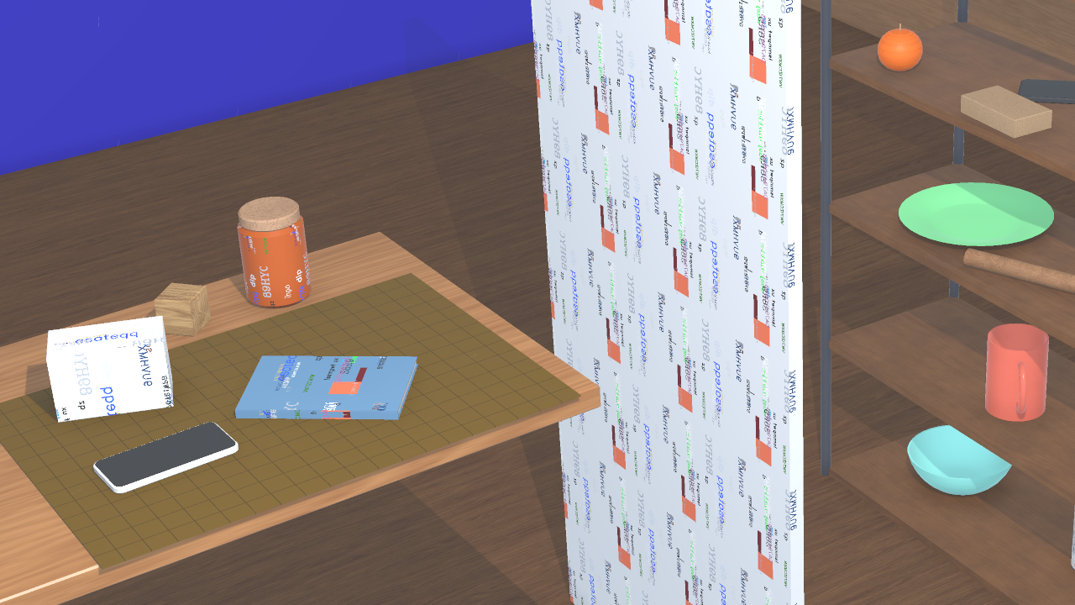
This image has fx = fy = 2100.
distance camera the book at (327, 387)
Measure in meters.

About 2.31 m.

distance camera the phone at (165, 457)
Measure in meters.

About 2.20 m.

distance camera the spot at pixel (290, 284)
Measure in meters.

About 2.50 m.

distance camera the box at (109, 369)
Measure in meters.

About 2.28 m.

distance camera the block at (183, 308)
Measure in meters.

About 2.45 m.

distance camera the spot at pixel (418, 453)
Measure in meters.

About 2.19 m.

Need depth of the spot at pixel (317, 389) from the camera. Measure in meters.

About 2.30 m from the camera.

